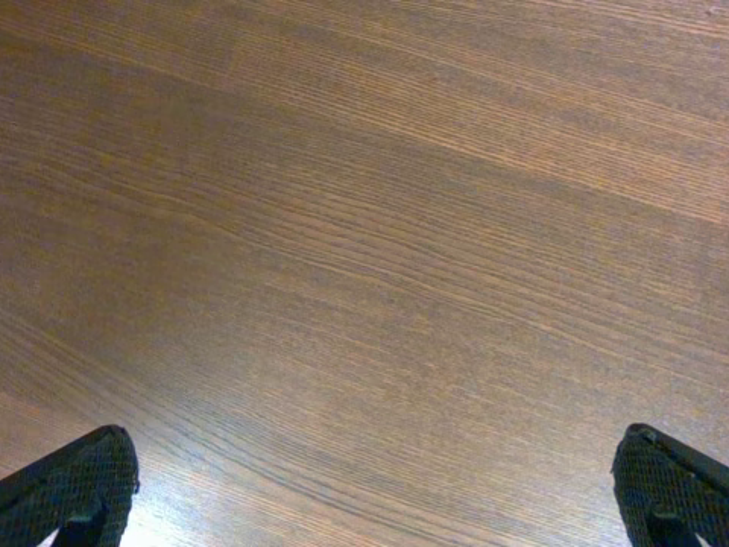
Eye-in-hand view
Tell me the distance from the viewpoint to the point at (199, 325).
Answer: 0.37 metres
How far does the point at (18, 280) lie from the point of view of this shot?
Answer: 0.40 metres
How far back from the lens is the point at (389, 256)?
Answer: 0.35 metres
Quick one: the point at (66, 161) or the point at (723, 64), which is farther out from the camera?
Answer: The point at (66, 161)
Could you estimate how far the point at (44, 324) is from the camera?
Answer: 0.40 metres
Could you estimate how far the point at (192, 151) is from the camera?
Answer: 0.38 metres
